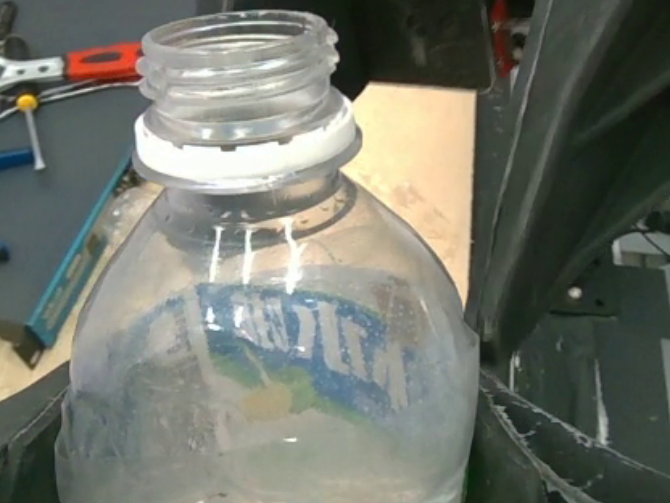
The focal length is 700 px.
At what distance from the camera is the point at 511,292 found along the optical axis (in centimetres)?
10.8

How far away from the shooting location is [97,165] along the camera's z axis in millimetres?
628

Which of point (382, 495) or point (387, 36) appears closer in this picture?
point (382, 495)

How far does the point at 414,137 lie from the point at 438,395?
616 millimetres

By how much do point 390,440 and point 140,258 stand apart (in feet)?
0.136

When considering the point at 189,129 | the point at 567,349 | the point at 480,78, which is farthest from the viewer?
the point at 567,349

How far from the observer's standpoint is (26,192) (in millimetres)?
612

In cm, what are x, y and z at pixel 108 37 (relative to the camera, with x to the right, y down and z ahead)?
(-24.2, -22.8, 73.0)

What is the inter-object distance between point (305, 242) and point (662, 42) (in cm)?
7.9

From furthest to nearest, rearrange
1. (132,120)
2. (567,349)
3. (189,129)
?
(132,120)
(567,349)
(189,129)

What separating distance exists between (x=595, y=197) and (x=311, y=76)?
0.202 ft

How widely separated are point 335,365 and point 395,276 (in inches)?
0.62

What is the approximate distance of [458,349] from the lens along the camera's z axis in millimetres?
103

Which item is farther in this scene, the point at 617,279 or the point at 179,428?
the point at 617,279

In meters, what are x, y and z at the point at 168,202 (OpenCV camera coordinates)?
(-0.022, -0.007, 0.093)

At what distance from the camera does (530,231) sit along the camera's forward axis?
106 mm

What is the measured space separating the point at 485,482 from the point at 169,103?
68 mm

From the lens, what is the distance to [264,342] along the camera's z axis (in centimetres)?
8.8

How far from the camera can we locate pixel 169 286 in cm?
9.1

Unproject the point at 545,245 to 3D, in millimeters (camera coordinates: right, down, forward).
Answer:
(34, -1, 112)

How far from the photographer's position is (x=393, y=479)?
0.091 metres

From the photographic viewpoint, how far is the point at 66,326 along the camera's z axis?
577 millimetres

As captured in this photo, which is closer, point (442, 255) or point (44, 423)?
point (44, 423)
